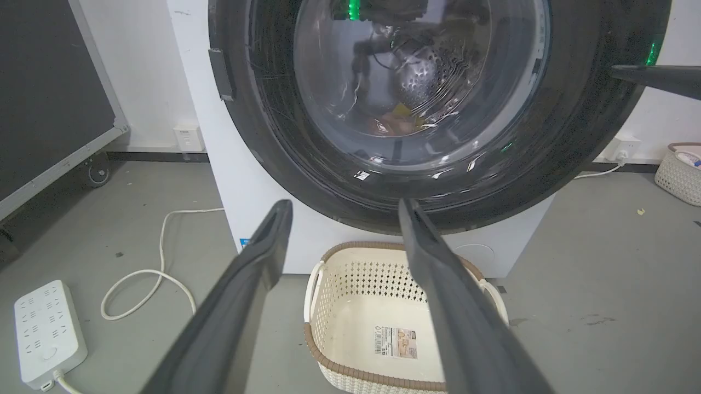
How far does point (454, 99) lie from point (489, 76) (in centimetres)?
5.5

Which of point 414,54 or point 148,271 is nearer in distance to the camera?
point 414,54

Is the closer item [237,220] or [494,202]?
[494,202]

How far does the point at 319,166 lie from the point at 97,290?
650mm

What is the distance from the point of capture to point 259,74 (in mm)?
345

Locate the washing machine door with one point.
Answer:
[575, 143]

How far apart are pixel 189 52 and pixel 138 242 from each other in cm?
64.0

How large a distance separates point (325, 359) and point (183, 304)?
40.8 centimetres

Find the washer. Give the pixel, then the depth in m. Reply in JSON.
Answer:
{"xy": [252, 186], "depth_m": 0.475}

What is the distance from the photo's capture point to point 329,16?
343mm

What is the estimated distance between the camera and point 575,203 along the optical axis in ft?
2.947

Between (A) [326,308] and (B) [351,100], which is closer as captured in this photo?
(B) [351,100]

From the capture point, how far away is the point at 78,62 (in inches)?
30.90

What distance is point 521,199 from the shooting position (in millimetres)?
383

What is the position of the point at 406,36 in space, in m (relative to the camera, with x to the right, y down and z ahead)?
(0.078, -0.212, 0.363)

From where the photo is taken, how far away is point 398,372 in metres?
0.480

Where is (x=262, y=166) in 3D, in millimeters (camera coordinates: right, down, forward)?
(-135, -37, 414)

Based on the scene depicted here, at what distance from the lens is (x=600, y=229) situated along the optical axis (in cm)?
79.5

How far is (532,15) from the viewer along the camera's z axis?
0.313 meters
